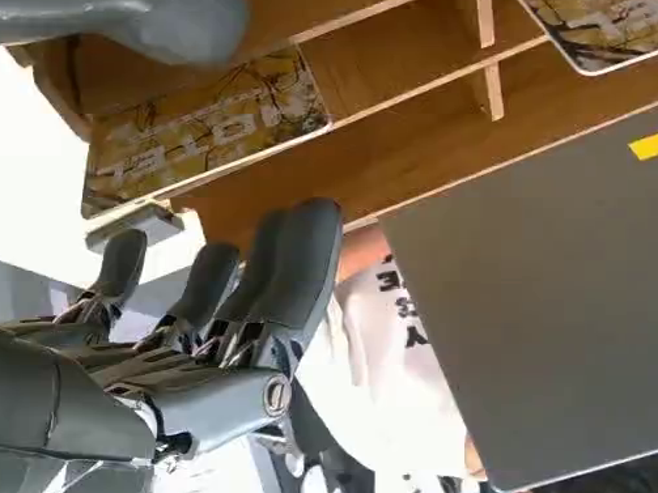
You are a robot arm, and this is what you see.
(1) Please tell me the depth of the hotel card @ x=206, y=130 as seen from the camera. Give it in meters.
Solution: The depth is 0.122 meters.
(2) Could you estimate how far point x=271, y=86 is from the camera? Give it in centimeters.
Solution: Estimated at 12.7 centimeters.
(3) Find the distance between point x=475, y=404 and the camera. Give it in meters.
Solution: Its depth is about 0.298 meters.
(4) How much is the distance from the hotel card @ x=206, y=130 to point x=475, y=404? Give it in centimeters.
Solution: 22.7 centimeters or so.
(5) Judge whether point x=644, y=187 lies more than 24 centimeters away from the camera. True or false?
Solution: true
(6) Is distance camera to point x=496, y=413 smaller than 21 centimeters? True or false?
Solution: false
